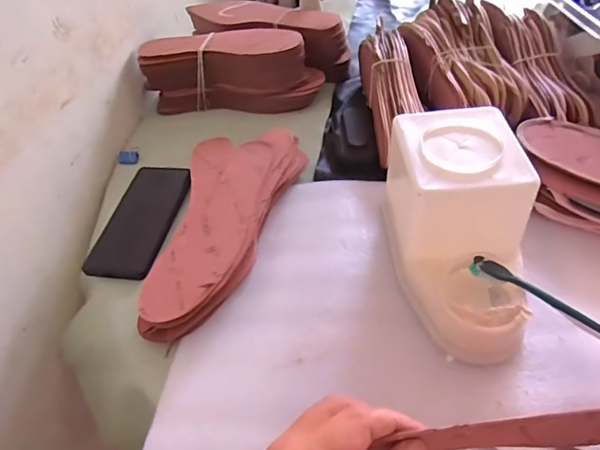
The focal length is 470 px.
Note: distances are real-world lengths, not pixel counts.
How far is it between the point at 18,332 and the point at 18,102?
0.238 metres

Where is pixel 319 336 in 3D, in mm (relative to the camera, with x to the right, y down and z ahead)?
(16, 95, 397)

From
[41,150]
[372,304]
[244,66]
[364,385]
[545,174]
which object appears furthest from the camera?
[244,66]

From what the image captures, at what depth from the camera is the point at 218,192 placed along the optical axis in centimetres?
51.2

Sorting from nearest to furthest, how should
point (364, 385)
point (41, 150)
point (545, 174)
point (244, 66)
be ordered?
point (364, 385), point (545, 174), point (41, 150), point (244, 66)

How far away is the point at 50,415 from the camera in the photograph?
0.534 m

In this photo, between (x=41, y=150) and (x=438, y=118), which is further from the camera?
(x=41, y=150)

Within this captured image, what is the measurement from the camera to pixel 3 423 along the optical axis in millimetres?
473

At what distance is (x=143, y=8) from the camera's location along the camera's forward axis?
0.706m

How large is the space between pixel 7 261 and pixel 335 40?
1.623 ft

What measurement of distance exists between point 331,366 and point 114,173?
0.416m

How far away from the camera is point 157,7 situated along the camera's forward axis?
744 millimetres

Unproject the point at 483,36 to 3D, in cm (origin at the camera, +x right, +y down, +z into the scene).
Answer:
(24.1, -24.7, 61.5)

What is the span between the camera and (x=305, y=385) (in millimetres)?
372

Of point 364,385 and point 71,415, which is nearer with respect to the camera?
point 364,385

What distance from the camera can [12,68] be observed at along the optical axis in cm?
46.7

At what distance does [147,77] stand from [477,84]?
46.3cm

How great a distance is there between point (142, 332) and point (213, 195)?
16.1cm

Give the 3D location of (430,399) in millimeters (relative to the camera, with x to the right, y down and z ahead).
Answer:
(100, 134, 360)

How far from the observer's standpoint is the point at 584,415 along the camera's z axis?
276 millimetres

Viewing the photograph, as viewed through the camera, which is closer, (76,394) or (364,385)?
(364,385)

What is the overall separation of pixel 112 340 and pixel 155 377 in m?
0.085

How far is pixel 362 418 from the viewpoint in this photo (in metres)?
0.270
